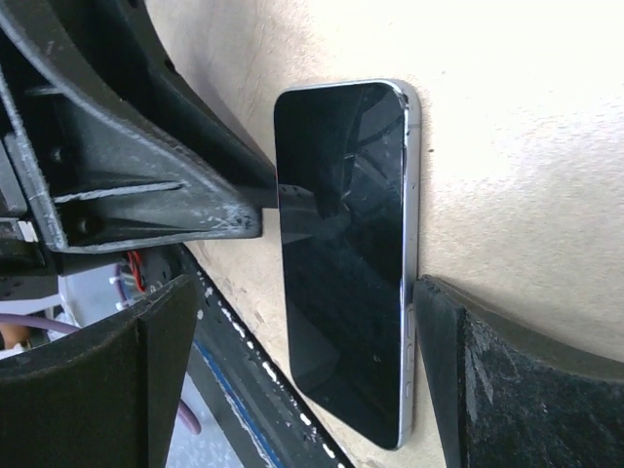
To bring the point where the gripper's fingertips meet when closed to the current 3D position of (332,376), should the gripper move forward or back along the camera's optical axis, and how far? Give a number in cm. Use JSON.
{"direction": "forward", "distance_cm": 4.3}

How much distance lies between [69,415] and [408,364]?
120 mm

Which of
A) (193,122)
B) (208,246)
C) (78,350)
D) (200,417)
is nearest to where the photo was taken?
(78,350)

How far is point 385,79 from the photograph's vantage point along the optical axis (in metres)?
0.14

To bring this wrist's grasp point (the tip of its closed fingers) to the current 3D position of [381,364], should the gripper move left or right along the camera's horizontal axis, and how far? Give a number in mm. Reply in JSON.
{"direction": "right", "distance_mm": 30}

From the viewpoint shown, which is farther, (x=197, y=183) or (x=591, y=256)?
(x=197, y=183)

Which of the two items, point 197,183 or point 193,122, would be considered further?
point 193,122

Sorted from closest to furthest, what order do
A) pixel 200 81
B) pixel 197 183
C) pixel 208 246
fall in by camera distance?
pixel 197 183 < pixel 200 81 < pixel 208 246

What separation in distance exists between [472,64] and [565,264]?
0.06 meters

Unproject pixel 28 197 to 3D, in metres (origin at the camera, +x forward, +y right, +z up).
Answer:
(0.163, -0.110, 0.014)

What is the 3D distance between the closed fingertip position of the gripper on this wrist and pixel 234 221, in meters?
0.04

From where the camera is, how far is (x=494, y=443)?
0.279ft

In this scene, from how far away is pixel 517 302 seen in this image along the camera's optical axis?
0.13 m

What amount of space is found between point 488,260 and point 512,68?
0.180 feet

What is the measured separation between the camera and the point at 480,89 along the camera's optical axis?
0.12m

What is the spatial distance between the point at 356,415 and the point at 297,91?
0.459ft

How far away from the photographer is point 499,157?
11.9 cm

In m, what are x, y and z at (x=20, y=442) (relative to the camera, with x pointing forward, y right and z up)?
(0.059, -0.042, -0.030)

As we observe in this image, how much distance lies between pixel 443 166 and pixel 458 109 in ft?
0.06

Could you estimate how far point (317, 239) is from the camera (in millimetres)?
176

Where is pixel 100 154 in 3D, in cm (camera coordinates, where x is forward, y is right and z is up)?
(16.5, -8.2, 3.1)

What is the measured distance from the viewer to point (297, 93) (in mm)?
165

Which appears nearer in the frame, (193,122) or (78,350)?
(78,350)

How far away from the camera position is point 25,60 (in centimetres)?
14.5

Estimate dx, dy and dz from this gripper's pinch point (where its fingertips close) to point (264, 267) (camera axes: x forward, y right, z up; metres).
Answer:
(0.084, -0.024, -0.001)

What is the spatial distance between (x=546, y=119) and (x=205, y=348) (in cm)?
28.2

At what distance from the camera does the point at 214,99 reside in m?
0.23
